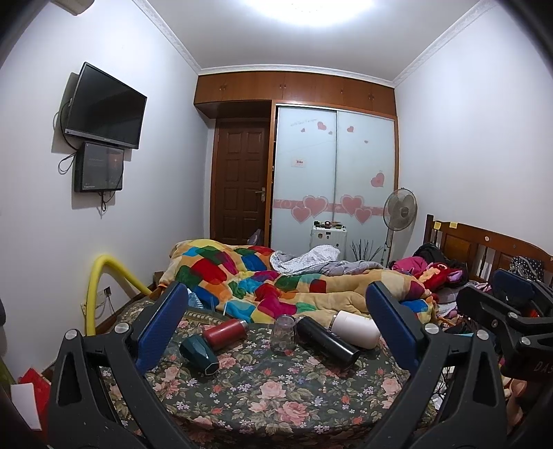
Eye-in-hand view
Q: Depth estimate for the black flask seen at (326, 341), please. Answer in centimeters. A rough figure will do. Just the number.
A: 46
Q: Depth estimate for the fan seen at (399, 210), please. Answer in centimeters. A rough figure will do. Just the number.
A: 183
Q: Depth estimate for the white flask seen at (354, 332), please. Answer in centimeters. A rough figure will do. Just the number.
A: 48
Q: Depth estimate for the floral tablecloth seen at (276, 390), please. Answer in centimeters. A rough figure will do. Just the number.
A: 36
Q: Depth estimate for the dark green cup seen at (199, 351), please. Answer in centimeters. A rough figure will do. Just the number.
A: 39
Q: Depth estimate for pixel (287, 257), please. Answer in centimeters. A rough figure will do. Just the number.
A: 135
